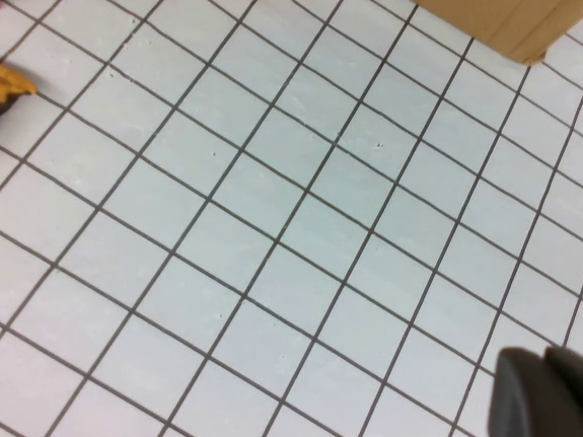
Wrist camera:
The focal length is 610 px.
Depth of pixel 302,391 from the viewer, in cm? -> about 34 centimeters
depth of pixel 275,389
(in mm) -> about 337 millimeters
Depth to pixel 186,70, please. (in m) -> about 0.39 meters
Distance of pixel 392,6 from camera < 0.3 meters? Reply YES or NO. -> NO
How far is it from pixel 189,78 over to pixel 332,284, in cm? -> about 16 centimeters
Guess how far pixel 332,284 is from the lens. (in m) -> about 0.36 meters
